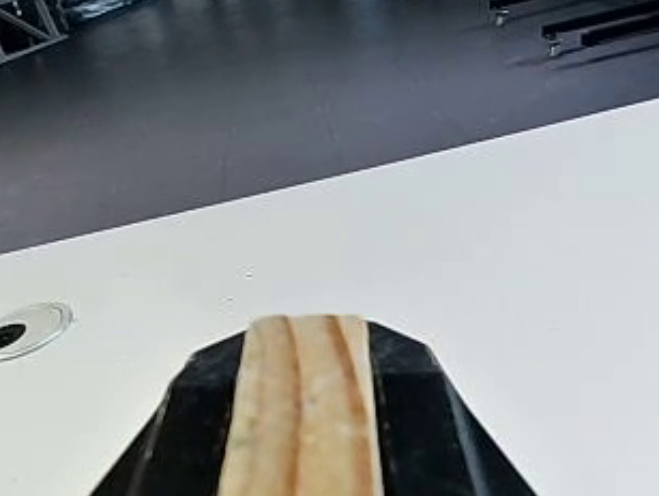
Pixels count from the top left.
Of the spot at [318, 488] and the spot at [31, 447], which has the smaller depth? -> The spot at [318, 488]
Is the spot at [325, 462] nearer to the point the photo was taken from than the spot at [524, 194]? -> Yes
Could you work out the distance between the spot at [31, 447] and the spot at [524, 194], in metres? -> Around 0.315 metres
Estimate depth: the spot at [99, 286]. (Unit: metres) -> Around 0.424 metres
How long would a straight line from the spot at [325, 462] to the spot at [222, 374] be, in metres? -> Around 0.021 metres
